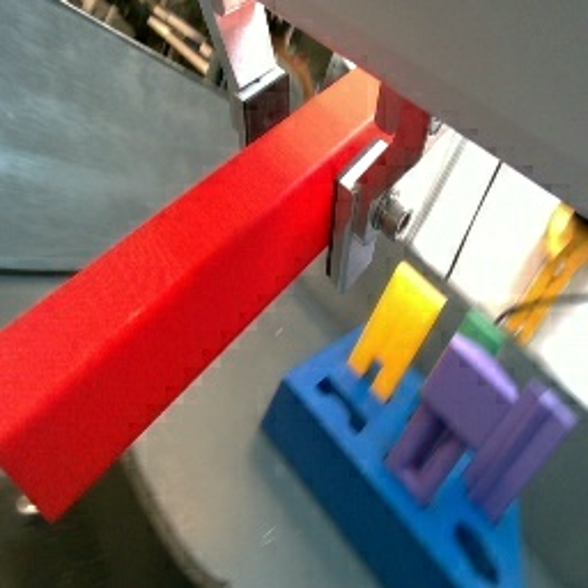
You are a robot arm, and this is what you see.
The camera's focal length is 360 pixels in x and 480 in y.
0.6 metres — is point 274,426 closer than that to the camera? yes
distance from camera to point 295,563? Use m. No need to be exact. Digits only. 0.26
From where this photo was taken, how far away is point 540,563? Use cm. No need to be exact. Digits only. 42
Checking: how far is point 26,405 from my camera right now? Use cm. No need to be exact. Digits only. 7
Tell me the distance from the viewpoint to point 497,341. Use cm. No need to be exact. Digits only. 39
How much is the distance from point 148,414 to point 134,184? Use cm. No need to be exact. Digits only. 35
